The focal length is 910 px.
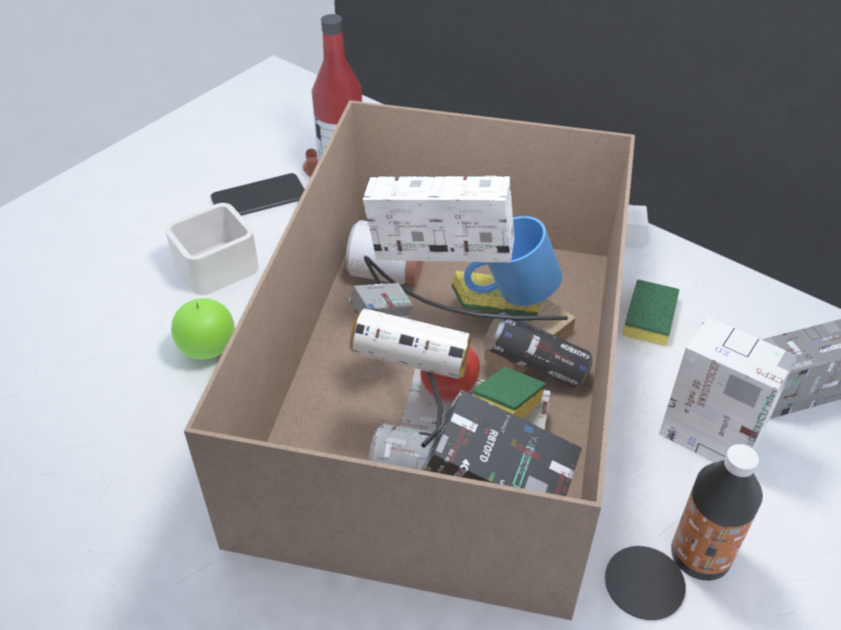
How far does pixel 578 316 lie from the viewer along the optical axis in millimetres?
1288

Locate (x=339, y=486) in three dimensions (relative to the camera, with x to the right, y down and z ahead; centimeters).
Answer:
(-7.9, 16.7, 88.2)

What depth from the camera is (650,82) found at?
1520 millimetres

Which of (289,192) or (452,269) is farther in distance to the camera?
(289,192)

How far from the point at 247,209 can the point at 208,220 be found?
0.103m

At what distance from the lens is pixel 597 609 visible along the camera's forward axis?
3.213 feet

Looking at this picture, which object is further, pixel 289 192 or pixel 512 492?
pixel 289 192

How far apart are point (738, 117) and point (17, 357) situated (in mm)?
1146

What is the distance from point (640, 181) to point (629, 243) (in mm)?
302

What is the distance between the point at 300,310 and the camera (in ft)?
3.903

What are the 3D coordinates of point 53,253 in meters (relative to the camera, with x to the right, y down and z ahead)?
(-0.562, -0.094, 1.386)

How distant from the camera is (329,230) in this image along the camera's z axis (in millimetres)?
1271

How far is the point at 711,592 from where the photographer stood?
3.258 feet

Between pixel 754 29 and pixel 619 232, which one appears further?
pixel 754 29

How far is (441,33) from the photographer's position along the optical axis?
175.5cm

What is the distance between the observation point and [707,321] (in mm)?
1057

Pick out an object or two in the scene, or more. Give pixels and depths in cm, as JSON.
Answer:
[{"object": "mug", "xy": [526, 271], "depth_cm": 114.2}]

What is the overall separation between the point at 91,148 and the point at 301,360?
6.267 feet
